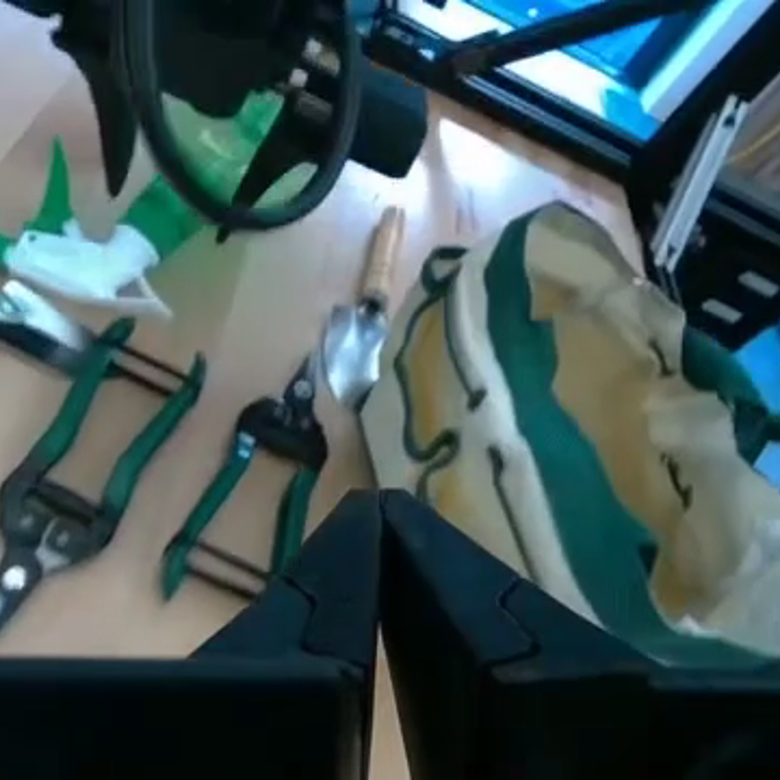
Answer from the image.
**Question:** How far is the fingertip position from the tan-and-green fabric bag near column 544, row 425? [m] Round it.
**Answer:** 0.15

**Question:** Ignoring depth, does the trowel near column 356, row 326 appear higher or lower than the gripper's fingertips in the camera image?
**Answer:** higher

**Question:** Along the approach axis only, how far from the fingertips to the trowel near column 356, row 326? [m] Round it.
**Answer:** 0.30

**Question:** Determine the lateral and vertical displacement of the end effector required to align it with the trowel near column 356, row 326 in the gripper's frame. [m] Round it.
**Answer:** 0.02 to the right; 0.05 down

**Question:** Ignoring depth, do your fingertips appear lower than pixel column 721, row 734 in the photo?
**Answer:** no

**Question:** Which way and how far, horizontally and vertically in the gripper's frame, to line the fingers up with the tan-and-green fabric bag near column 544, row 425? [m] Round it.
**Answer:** 0.07 to the right; 0.04 down

